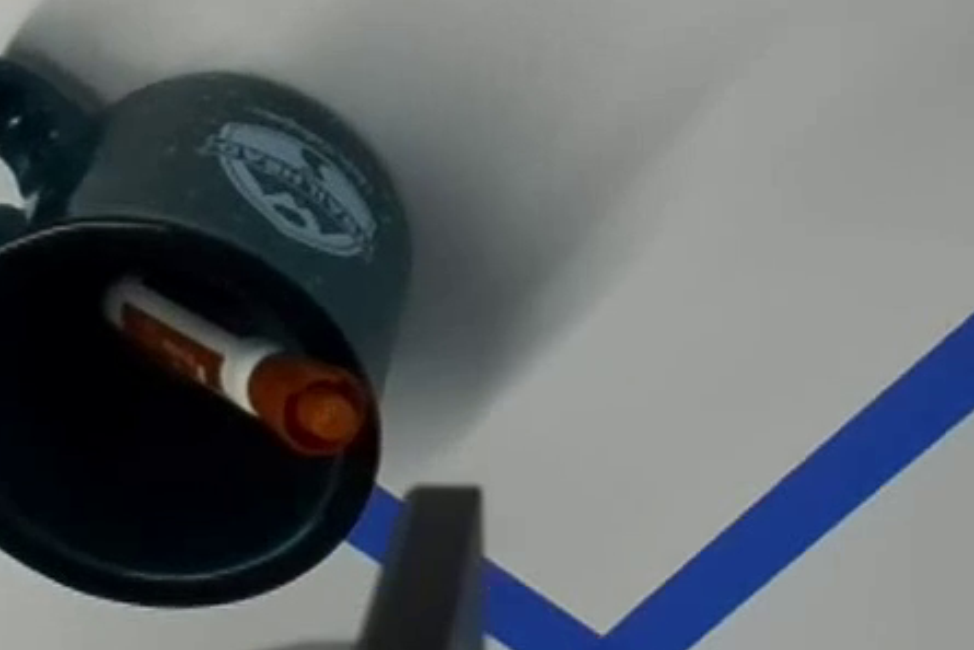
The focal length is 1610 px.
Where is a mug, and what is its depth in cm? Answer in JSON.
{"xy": [211, 191], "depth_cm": 35.1}
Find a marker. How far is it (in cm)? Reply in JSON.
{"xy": [290, 388], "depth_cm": 32.6}
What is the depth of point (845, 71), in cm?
40.5
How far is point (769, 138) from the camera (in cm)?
41.4
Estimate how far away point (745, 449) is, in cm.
46.4
